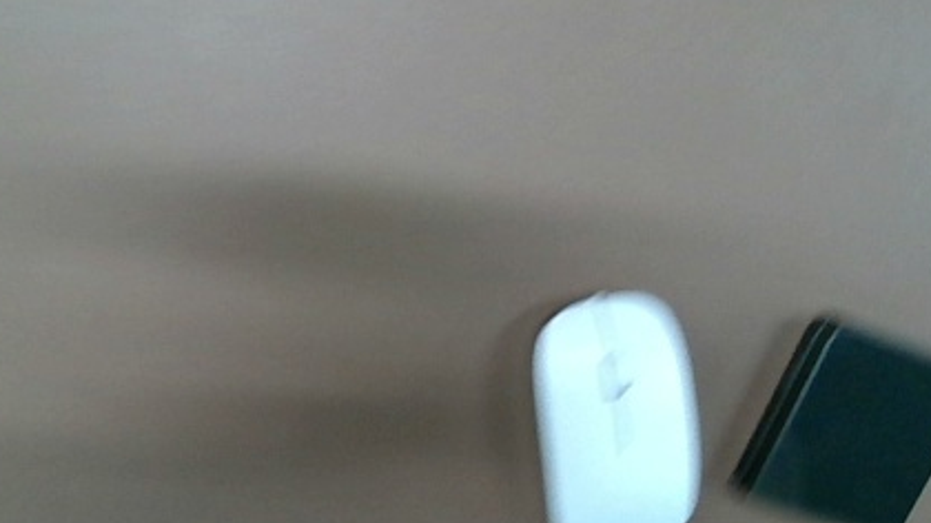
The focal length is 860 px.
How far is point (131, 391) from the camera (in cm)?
33.3
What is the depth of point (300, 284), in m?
0.329
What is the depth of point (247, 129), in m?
0.314
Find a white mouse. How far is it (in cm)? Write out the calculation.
Location: (615, 395)
Edge pixels: (540, 435), (696, 418)
Size in the image = sqrt((696 - 540)^2 + (435 - 418)^2) = 157 px
Physical size: about 6.2 cm
Depth = focal length * physical size / size in the image = 860 * 6.2 / 157 = 34.0 cm
